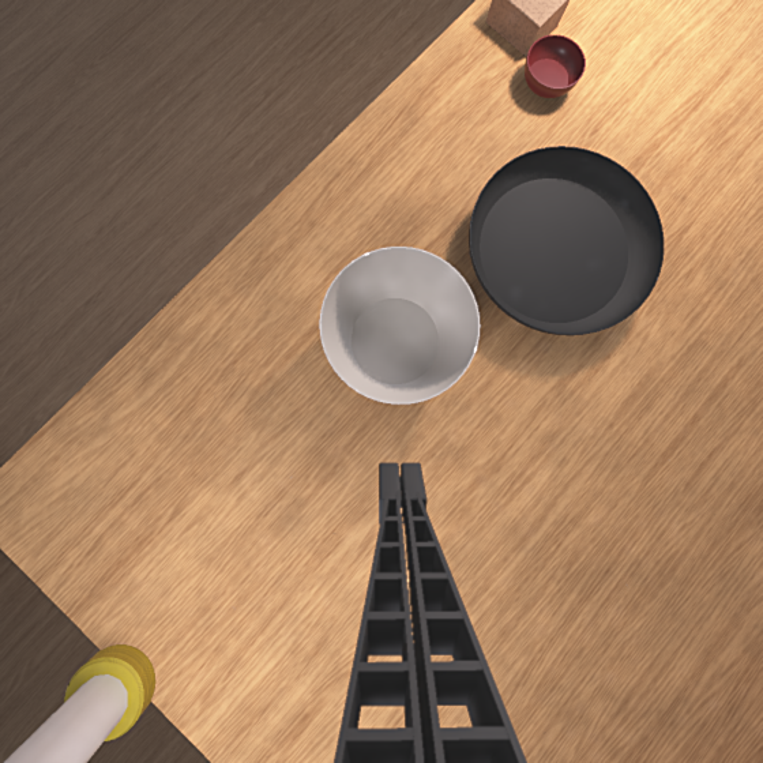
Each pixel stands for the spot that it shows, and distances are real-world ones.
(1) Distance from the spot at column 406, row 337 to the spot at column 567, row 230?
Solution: ~0.265 m.
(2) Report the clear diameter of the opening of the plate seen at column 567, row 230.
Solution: ~0.247 m.
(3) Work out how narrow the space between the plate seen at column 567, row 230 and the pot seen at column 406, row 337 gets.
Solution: ~0.050 m.
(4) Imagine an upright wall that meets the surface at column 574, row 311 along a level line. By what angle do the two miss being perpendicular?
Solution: ~0 deg.
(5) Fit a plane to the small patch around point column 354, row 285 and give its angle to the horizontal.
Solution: ~75 deg.
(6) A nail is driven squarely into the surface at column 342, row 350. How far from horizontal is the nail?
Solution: ~21 deg.
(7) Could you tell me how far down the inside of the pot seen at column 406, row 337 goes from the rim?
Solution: ~0.082 m.
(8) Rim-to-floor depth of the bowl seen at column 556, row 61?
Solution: ~0.019 m.
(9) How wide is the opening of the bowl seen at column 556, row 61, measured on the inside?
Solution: ~0.077 m.
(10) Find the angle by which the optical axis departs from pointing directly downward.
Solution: ~4 deg.
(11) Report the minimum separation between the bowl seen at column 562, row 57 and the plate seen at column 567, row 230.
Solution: ~0.091 m.
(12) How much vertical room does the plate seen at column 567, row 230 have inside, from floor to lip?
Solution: ~0.026 m.
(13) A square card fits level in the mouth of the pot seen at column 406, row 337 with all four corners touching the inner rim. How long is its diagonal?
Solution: ~0.164 m.
